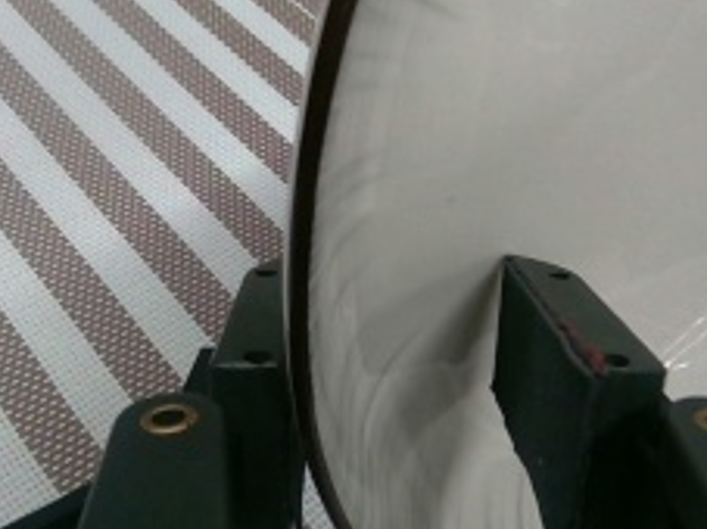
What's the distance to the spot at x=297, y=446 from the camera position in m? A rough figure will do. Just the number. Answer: 0.08
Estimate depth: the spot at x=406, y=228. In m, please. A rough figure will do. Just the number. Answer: 0.09
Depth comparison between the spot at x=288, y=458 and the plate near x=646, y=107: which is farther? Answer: plate near x=646, y=107
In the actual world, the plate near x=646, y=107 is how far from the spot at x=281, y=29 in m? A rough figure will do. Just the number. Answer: 0.14
